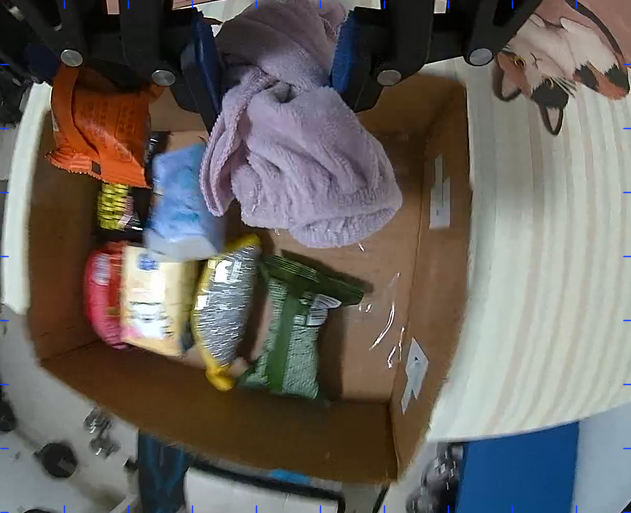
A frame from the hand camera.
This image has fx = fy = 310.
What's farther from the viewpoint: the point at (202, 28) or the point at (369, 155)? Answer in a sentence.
In terms of distance to the camera, between the point at (202, 28) and the point at (369, 155) the larger belongs to the point at (369, 155).
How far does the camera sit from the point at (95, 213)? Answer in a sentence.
The distance between the lens and the point at (95, 213) is 27.4 cm.
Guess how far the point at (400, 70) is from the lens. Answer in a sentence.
From the look of it, the point at (400, 70) is 7.4 cm from the camera.
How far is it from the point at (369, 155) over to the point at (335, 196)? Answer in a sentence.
Measured in 3D, the distance from the point at (369, 155) to the point at (335, 196) is 1.7 cm.
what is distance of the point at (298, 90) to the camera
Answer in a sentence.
From the viewpoint of this photo, the point at (298, 90) is 9.0 cm away.
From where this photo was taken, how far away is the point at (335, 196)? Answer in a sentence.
The z-distance from the camera to the point at (335, 196) is 9.2 cm.
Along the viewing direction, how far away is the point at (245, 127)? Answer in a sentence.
From the viewpoint of this photo, the point at (245, 127) is 9.1 cm away.
